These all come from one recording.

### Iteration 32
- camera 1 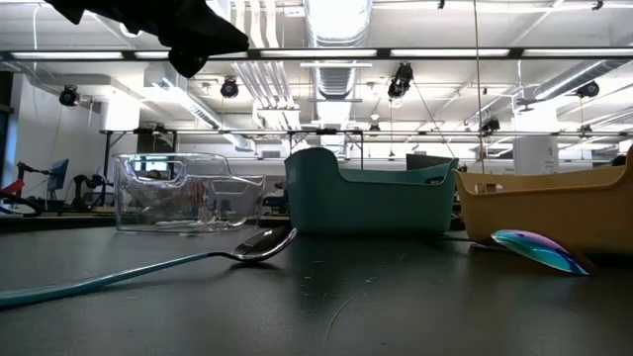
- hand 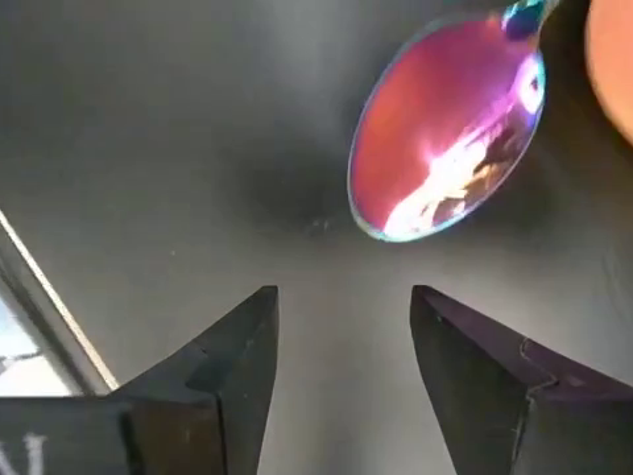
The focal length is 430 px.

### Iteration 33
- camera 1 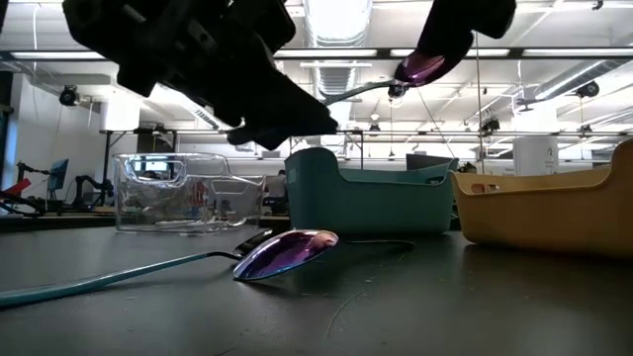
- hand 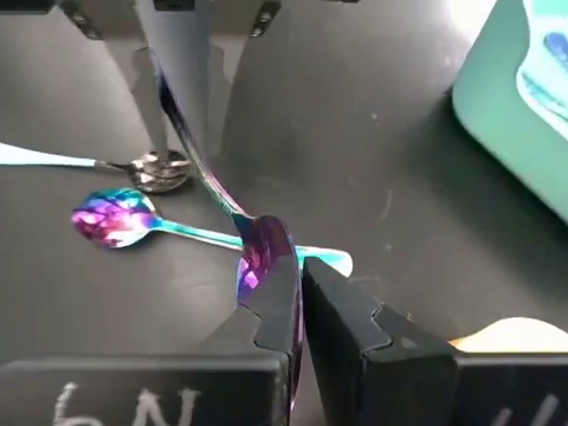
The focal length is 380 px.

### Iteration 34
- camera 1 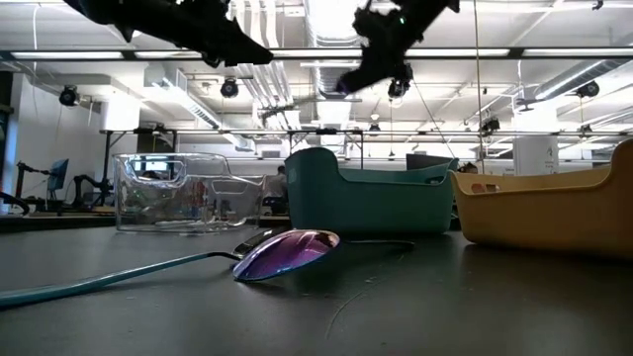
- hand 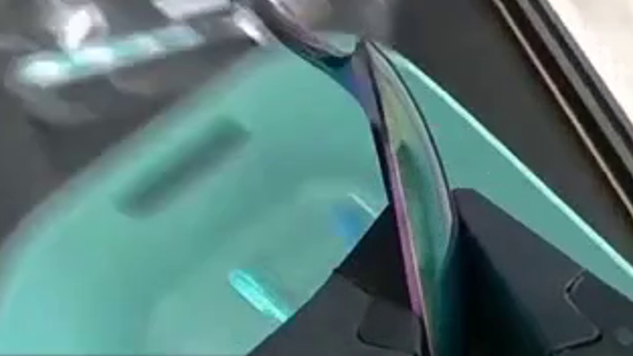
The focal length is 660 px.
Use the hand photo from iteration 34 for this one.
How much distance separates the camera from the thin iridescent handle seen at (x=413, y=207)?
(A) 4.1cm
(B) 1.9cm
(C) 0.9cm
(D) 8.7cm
D

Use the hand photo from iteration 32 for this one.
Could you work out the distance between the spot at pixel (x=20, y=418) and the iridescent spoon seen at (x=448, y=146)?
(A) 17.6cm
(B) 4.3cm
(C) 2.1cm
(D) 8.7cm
D

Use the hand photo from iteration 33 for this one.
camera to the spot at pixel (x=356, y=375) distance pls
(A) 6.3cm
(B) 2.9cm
A

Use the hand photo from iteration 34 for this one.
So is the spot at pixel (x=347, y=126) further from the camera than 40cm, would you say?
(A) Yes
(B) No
B

